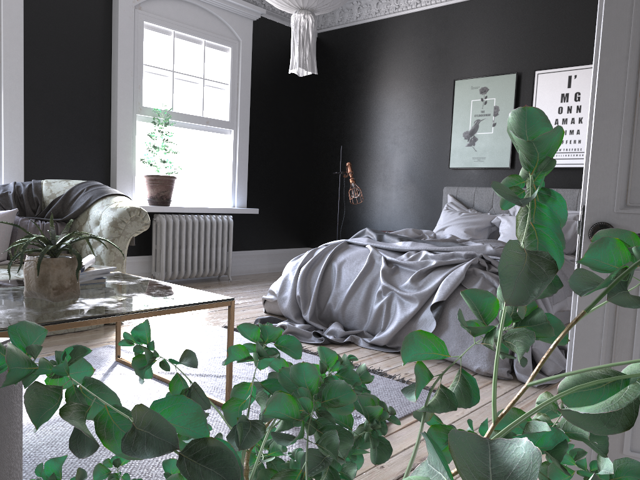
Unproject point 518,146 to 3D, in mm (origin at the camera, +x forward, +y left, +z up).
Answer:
(286, -102, 54)

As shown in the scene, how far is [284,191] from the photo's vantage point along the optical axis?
316 inches

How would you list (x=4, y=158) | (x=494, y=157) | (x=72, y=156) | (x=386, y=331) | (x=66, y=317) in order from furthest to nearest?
(x=494, y=157) → (x=72, y=156) → (x=4, y=158) → (x=386, y=331) → (x=66, y=317)

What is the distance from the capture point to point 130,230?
4.41 meters

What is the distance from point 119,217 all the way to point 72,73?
2.19m

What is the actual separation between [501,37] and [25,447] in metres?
6.21

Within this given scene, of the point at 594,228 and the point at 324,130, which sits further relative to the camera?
the point at 324,130

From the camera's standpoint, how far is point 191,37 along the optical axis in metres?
6.51

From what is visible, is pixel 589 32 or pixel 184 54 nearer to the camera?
pixel 589 32

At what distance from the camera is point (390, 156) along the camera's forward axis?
7.46 m

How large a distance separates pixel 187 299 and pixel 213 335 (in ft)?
5.37

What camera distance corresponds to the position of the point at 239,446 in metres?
0.47

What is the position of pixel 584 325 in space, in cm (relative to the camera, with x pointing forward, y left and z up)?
(183, -87, -24)

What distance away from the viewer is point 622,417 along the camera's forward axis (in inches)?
10.2

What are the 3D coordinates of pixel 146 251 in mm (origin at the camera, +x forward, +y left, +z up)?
(6423, 2010, -6)

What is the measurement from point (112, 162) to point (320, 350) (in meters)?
5.86

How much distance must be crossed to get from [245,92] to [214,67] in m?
0.52

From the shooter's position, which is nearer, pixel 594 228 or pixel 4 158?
pixel 594 228

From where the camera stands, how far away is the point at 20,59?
5101 millimetres

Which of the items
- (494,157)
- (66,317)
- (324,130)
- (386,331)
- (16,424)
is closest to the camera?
(16,424)

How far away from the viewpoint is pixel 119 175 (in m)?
5.93

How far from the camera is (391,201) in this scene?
7.47m

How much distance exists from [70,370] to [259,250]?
24.4 feet
